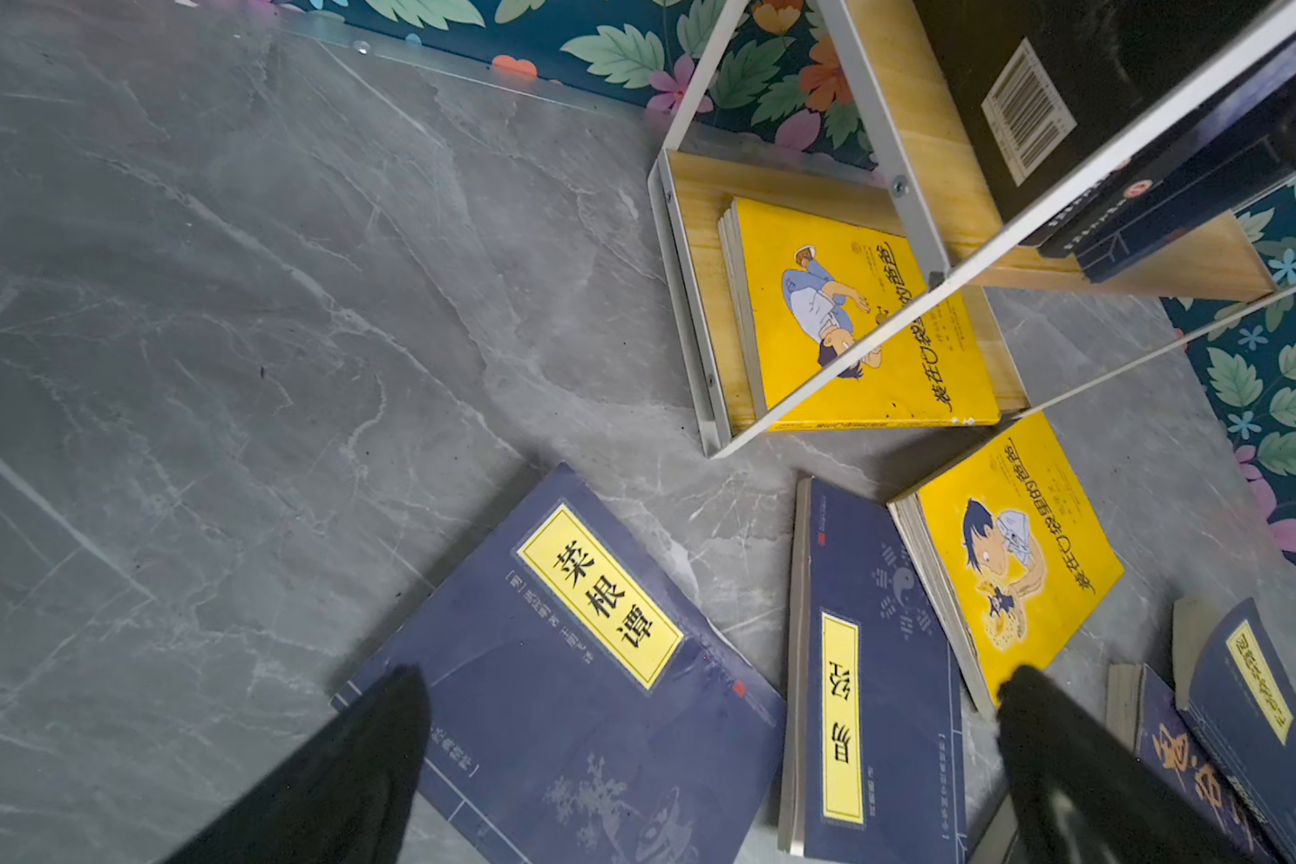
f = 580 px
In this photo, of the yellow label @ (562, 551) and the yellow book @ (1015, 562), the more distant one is the yellow book.
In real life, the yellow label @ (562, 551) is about 9 centimetres long.
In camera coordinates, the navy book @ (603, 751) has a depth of 27 centimetres.
